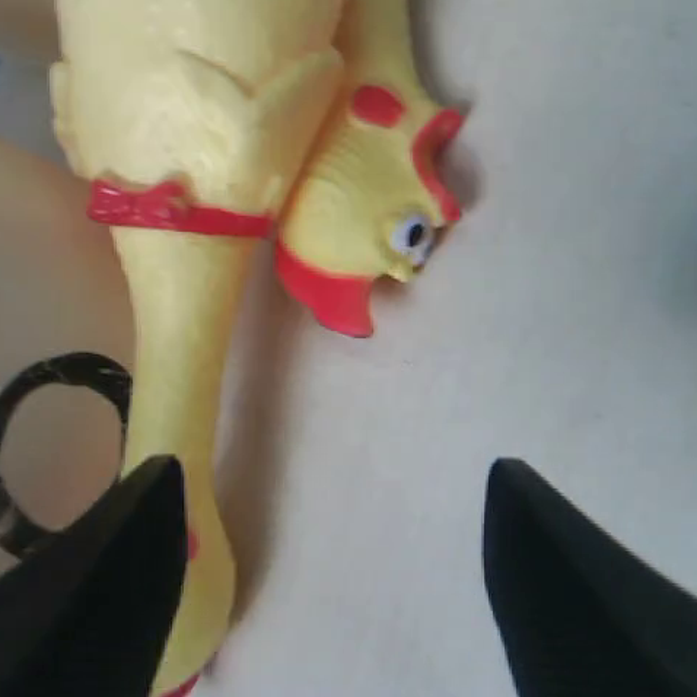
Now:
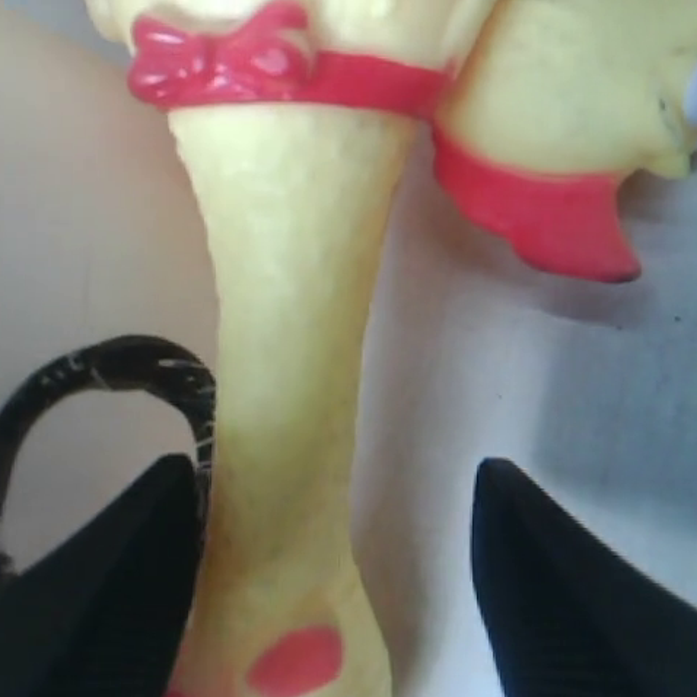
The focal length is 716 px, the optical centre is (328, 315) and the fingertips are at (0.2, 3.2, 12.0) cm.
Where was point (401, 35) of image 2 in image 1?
[235, 200]
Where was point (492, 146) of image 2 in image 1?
[303, 253]
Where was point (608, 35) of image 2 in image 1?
[356, 202]
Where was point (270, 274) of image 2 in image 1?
[165, 320]
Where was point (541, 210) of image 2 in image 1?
[327, 293]
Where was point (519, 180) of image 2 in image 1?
[316, 274]
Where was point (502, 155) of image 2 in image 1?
[308, 258]
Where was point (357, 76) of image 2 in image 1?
[212, 219]
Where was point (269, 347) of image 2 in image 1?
[164, 362]
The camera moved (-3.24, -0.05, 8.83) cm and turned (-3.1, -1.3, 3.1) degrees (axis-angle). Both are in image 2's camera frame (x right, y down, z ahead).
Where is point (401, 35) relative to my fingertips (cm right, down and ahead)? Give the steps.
Same point in image 1: (235, 200)
Lens distortion: small
Without the rotation = (235, 200) rotated by (3.1, 1.3, -3.1) degrees = (243, 165)
Disparity in x = 243 - 401 = -158 px
Pixels from centre = 243 - 328 = -85 px
Depth = (focal length * move right - pixels from centre * move ahead) / disparity = (716 * (-3.24) - (-85) * 8.83) / (-158) = (-2319.84 - (-750.55)) / (-158) = -1569.29 / (-158) = 9.9 cm
Right of the camera = (x - centre x) * depth / focal length = (401 - 328) * 9.9 / 716 = 1.0 cm
Down from the camera = (y - centre y) * depth / focal length = (35 - 315) * 9.9 / 716 = -3.9 cm
Offset = (right, down, depth) - fingertips = (1.0, -3.9, 9.9) - (0.2, 3.2, 12.0) = (0.8, -7.1, -2.1) cm
Would closing now pinch that exact spot? no
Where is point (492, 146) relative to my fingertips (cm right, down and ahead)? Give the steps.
Same point in image 1: (303, 253)
Lens distortion: small
Without the rotation = (303, 253) rotated by (3.1, 1.3, -3.1) degrees = (315, 215)
Disparity in x = 315 - 492 = -177 px
Pixels from centre = 315 - 328 = -13 px
Depth = (focal length * move right - pixels from centre * move ahead) / disparity = (716 * (-3.24) - (-13) * 8.83) / (-177) = (-2319.84 - (-114.79)) / (-177) = -2205.05 / (-177) = 12.5 cm
Right of the camera = (x - centre x) * depth / focal length = (492 - 328) * 12.5 / 716 = 2.9 cm
Down from the camera = (y - centre y) * depth / focal length = (146 - 315) * 12.5 / 716 = -3.0 cm
Offset = (right, down, depth) - fingertips = (2.9, -3.0, 12.5) - (0.2, 3.2, 12.0) = (2.7, -6.2, 0.5) cm
Would closing now pinch that exact spot? no
